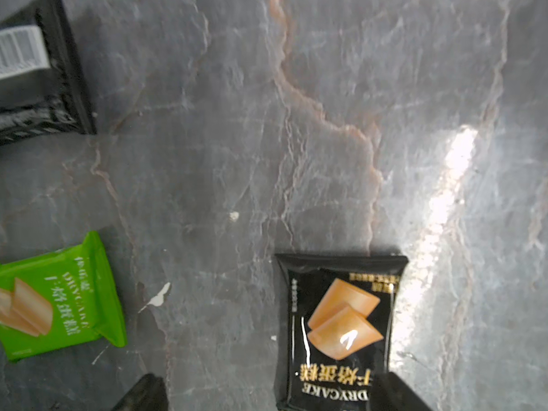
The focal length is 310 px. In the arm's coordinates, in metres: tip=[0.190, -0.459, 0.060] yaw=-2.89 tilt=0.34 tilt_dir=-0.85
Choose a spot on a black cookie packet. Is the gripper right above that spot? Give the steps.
Black cookie packet: pixel (340, 338)
Spot straight below the gripper: (284, 309)
Error right in the image ≈ 0.024 m
Error up in the image ≈ -0.004 m
Image right, in the arm's axes = (cos(yaw), sin(yaw)) = (cos(-2.89), sin(-2.89)) = (-0.969, -0.249)
Image up, in the arm's axes = (-sin(yaw), cos(yaw)) = (0.249, -0.969)
Move = error right × image right + error up × image up = 0.024 × (-0.969, -0.249) + (-0.004) × (0.249, -0.969) = (-0.024, -0.002) m
Goal = tip + move = (0.190, -0.459) + (-0.024, -0.002) = (0.166, -0.461) m
Length of the move = √((-0.024)² + (-0.002)²) = 0.024 m
Lined up (within 0.02 m)? 0.024 ≥ 0.02, so no
